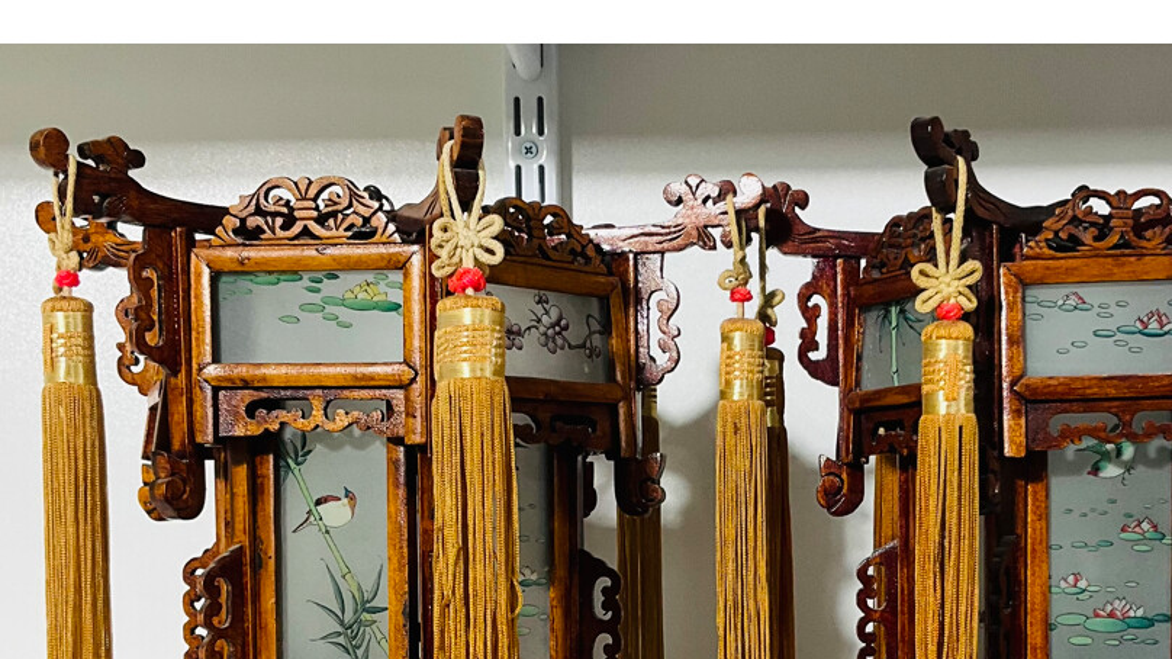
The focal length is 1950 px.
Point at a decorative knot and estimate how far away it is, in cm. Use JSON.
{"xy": [461, 227], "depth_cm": 69.4}
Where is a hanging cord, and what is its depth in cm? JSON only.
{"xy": [947, 264], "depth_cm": 70.4}
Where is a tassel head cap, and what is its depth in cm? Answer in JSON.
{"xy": [947, 369], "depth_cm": 69.2}
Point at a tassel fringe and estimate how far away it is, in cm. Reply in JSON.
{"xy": [473, 600], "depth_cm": 68.7}
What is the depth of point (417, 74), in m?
0.94
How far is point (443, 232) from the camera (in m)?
0.69
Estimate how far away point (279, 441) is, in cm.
73.7
